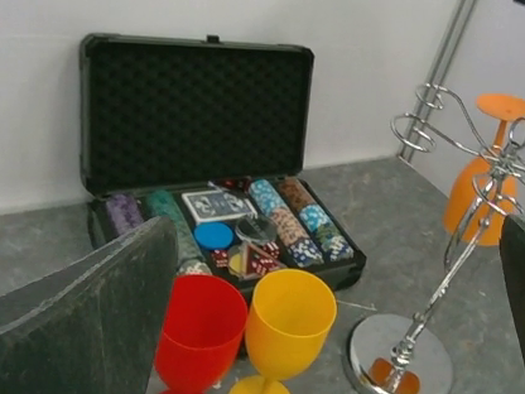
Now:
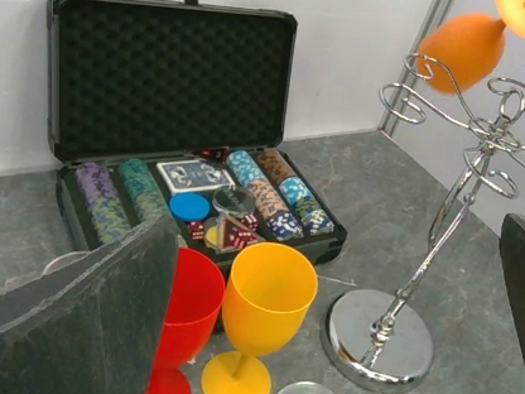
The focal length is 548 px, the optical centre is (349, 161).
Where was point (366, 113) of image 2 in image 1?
[385, 140]
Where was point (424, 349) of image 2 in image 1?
[445, 372]
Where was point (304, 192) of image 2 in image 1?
[324, 219]
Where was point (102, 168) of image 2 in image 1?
[131, 200]
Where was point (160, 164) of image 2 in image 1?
[185, 195]
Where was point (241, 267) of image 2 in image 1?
[262, 292]
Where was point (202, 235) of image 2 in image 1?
[226, 263]
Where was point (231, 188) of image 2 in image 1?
[253, 217]
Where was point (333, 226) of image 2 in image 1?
[353, 252]
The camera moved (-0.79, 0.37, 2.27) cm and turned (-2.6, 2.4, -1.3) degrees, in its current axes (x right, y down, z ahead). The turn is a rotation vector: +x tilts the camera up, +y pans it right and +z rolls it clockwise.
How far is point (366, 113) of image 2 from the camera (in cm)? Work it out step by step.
Match in image 1: (385, 140)
Lens distortion: small
Without the rotation = (385, 140) rotated by (2.6, -2.4, 1.3) degrees = (363, 116)
Disparity in x = 363 - 366 = -3 px, too small to triangulate
Estimated depth ~ 113.7 cm
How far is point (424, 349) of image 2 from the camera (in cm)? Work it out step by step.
Match in image 1: (445, 372)
Lens distortion: small
Without the rotation = (445, 372) rotated by (2.6, -2.4, 1.3) degrees = (416, 345)
Disparity in x = 416 - 424 = -8 px, too small to triangulate
Estimated depth ~ 68.0 cm
